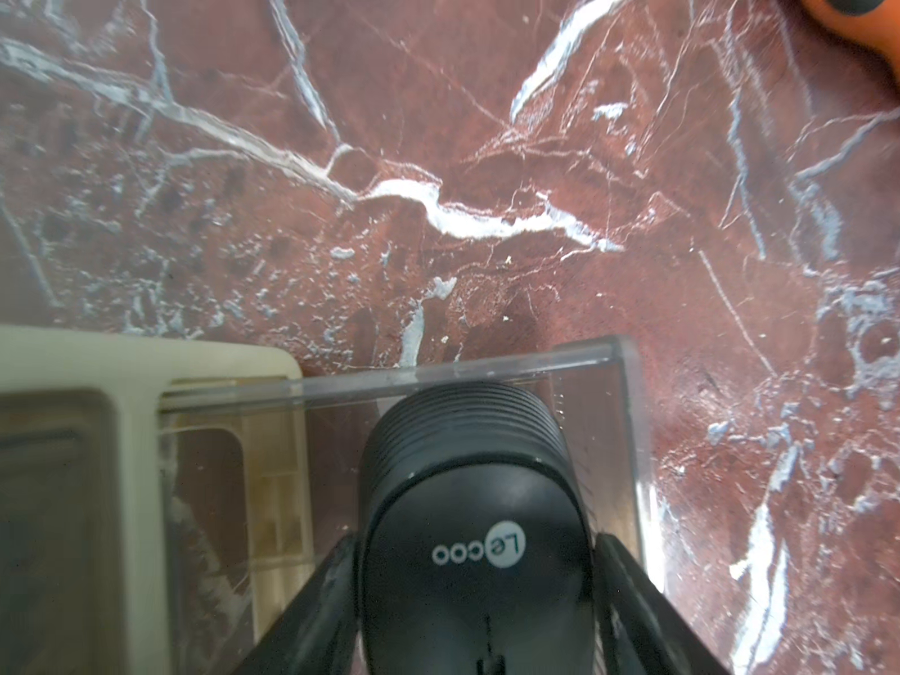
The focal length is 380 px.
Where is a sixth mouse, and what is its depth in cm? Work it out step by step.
Pixel: (475, 526)
Edge pixels: (359, 528), (589, 528)
Size in the image = 589 - 359 = 230 px
Real size: about 5.2 cm
Distance = focal length * real size / size in the image = 380 * 5.2 / 230 = 8.6 cm
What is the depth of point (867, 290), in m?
0.17
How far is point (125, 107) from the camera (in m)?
0.17
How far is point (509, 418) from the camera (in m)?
0.09
